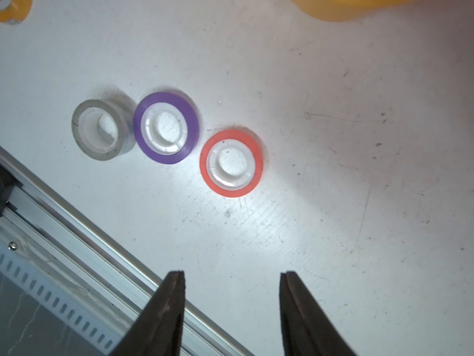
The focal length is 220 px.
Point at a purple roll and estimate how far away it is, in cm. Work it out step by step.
Position in the image: (165, 116)
Edge pixels: (133, 128), (199, 128)
Apparent size = 199 - 133 = 66 px
Actual size ~ 5.5 cm
Depth = focal length * actual size / apparent size = 220 * 5.5 / 66 = 18.3 cm
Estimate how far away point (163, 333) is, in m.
0.068
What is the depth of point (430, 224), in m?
0.170
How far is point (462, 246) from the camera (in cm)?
17.0
